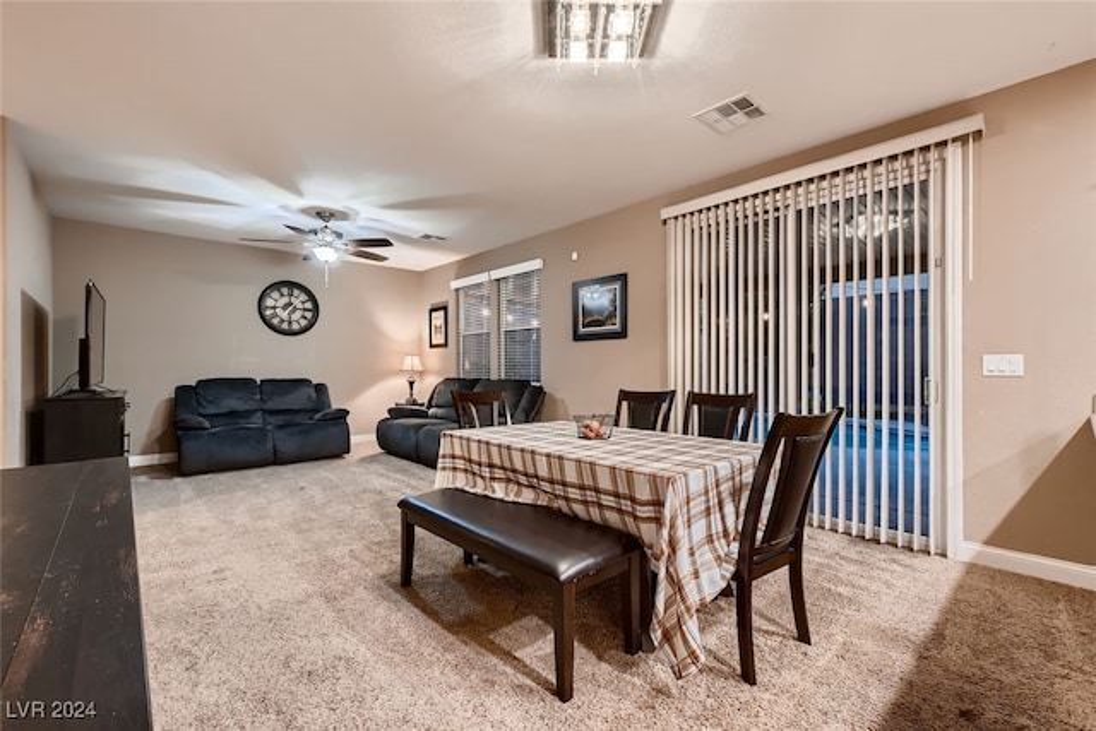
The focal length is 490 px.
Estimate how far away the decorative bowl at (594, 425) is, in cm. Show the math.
Edge pixels: (575, 426), (614, 426)
Physical size ~ 19.5 cm
Size in the image = 614 - 575 = 39 px
Depth = focal length * physical size / size in the image = 490 * 19.5 / 39 = 245.0 cm
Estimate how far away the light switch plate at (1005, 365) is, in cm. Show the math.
Edge pixels: (981, 365), (1024, 365)
Physical size ~ 22.8 cm
Size in the image = 1024 - 981 = 43 px
Depth = focal length * physical size / size in the image = 490 * 22.8 / 43 = 259.8 cm
